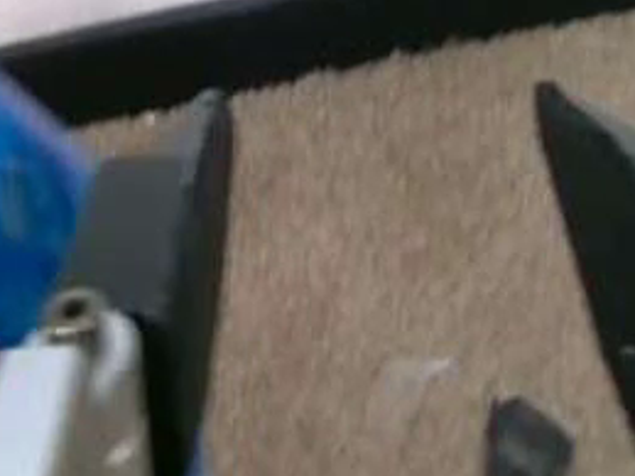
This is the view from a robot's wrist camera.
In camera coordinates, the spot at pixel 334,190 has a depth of 423 millimetres.
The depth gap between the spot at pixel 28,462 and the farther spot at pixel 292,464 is 277 millimetres.
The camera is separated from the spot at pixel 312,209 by 418 millimetres.
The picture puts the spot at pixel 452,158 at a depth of 425 millimetres.
